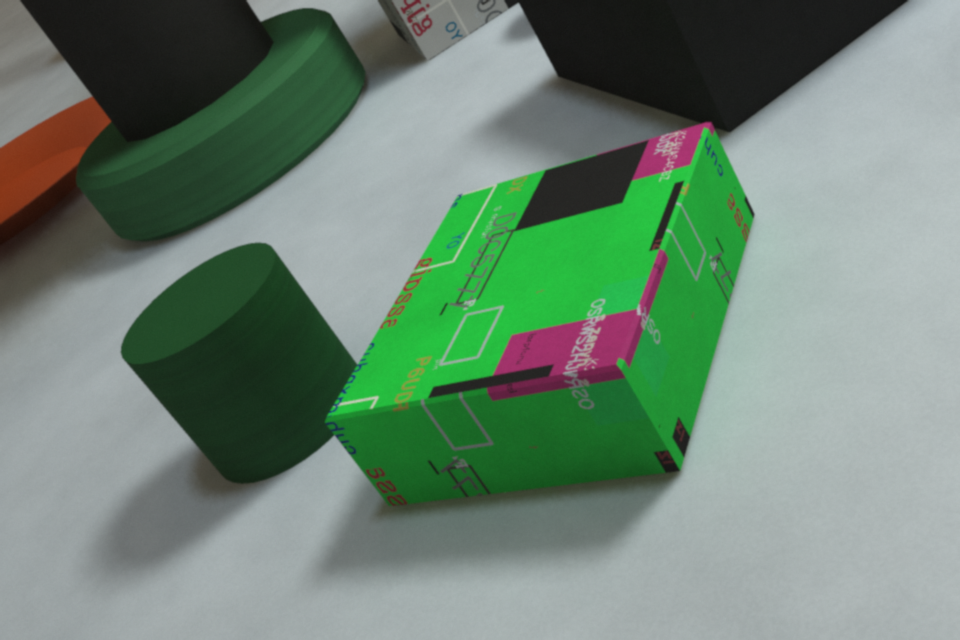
A string stretched from the cylinder at pixel (242, 362) to the box at pixel (554, 328) would measure 9.0 centimeters.
The z-distance from the camera to the point at (227, 83) is 49.8 centimeters.
The scene depth at the cylinder at pixel (242, 362) is 29.2 centimeters.
Relative to the camera, the point at (1, 210) sits at a depth of 68.5 centimeters.
Checking the box at pixel (554, 328) against the point at (451, 264), the one with less depth is the box at pixel (554, 328).
